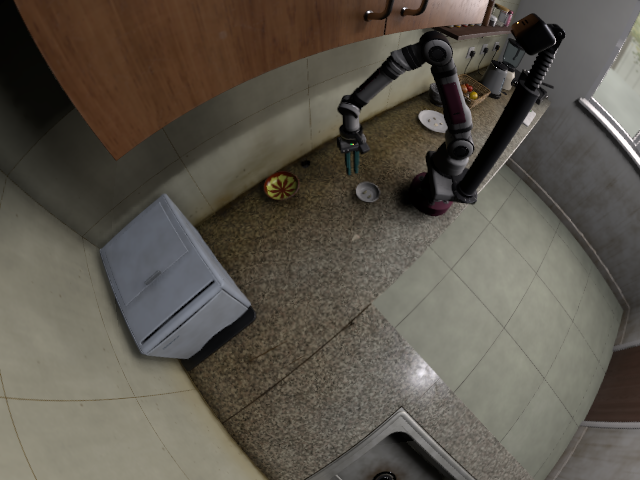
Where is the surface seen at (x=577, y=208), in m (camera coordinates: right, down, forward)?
(2.402, -0.294, 1.626)

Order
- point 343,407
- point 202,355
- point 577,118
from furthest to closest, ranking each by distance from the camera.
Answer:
1. point 577,118
2. point 202,355
3. point 343,407

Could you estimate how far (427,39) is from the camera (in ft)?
1.34

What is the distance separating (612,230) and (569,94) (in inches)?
50.34

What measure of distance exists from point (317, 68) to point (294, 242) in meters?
0.56

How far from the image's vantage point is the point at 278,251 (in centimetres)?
83.7

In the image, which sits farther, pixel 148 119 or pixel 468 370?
pixel 468 370

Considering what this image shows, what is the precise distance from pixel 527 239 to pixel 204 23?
2479 mm

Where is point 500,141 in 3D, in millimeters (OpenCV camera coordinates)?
(419, -228, 486)

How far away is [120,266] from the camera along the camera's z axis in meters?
0.56

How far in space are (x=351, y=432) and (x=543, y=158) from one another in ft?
8.48

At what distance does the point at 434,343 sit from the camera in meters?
1.48

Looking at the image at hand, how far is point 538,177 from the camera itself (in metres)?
1.88

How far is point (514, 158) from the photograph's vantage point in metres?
2.01

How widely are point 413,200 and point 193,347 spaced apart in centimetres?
84.7

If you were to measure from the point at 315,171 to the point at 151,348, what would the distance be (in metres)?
0.79

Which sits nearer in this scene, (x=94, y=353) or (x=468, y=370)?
(x=94, y=353)

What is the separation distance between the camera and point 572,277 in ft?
5.28

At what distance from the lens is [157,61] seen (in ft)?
0.62

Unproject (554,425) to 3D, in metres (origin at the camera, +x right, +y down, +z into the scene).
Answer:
(1.816, 1.437, 1.097)

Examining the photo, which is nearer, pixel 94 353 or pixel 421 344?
pixel 94 353

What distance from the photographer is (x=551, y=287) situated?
1587 millimetres

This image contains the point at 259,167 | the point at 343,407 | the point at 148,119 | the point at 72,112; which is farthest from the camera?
the point at 259,167
